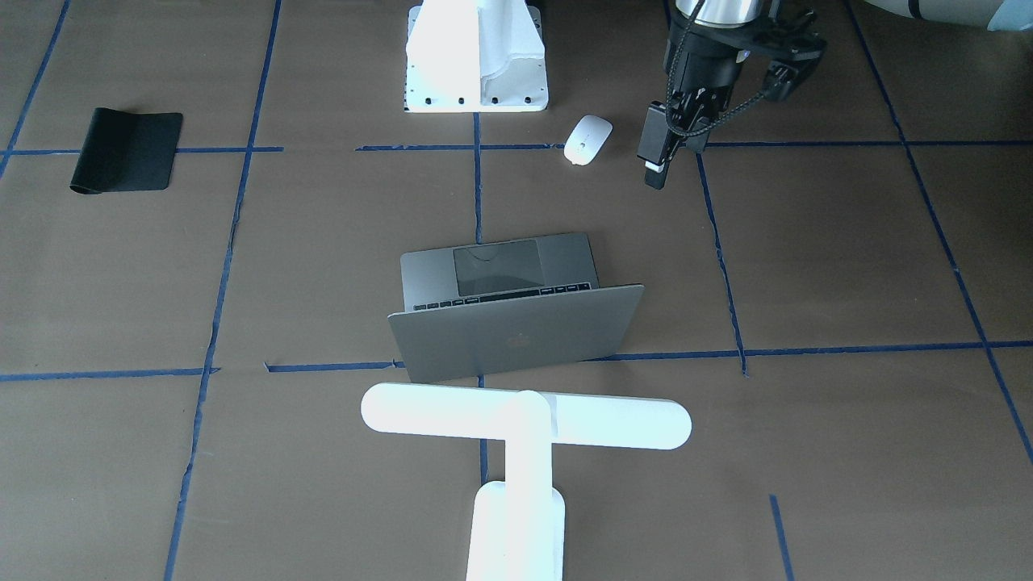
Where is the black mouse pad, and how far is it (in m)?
(122, 151), 0.959 m
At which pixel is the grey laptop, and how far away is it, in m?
(481, 310), 0.652 m
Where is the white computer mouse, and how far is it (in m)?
(587, 137), 0.986 m
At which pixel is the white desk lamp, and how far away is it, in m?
(517, 528), 0.422 m
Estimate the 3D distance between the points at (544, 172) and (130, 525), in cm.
79.7
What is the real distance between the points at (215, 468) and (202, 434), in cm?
5.4
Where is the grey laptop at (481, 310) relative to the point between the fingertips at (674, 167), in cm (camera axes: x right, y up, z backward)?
-22.0, -16.2, -2.1
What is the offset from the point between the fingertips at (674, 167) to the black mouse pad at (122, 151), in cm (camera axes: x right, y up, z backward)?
-85.9, 10.3, -32.8
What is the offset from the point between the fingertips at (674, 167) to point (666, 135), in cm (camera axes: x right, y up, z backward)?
-3.6, 0.8, 10.1
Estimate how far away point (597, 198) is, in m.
0.968
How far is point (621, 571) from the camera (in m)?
0.727
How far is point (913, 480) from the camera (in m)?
0.789
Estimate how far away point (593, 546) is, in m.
0.738
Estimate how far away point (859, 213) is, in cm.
97.4
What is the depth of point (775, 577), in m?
0.727
